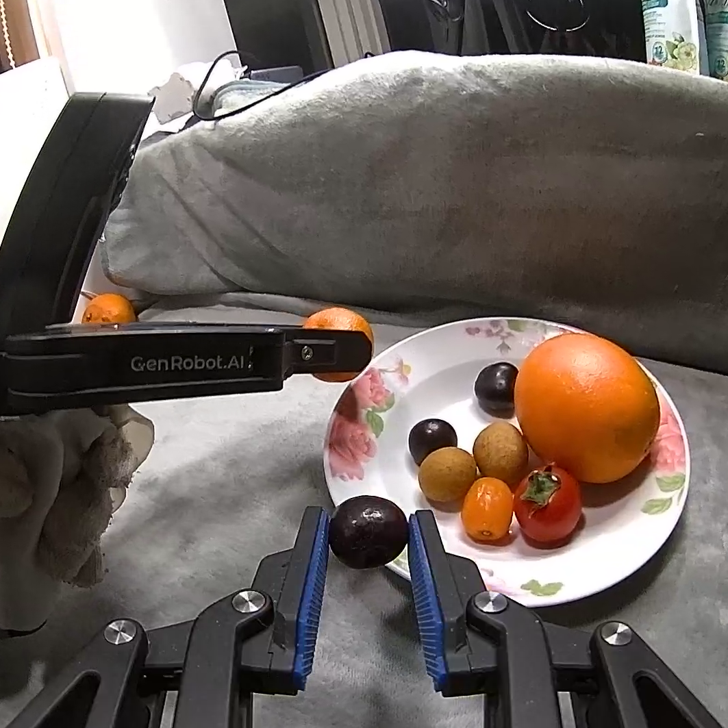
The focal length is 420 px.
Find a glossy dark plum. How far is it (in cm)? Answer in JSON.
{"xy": [369, 531], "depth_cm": 11.7}
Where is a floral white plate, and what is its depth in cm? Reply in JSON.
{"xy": [419, 379], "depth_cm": 24.3}
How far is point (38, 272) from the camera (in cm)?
8.8
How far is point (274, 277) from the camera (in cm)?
36.8
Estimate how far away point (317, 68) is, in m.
0.748
